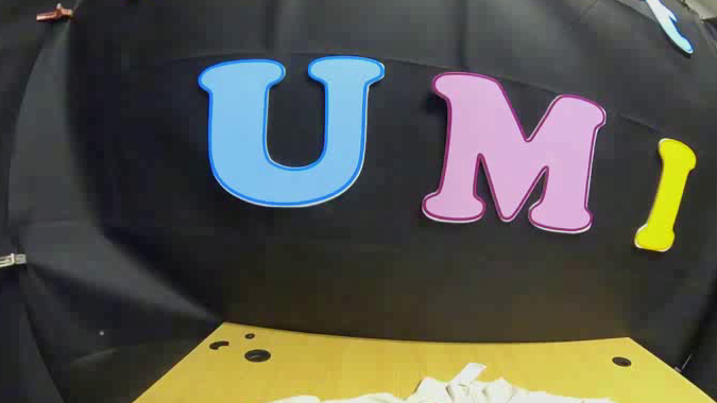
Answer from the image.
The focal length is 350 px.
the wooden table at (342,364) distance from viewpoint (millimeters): 576
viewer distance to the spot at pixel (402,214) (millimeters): 618
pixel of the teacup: Can't see any teacup
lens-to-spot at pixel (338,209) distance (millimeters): 624
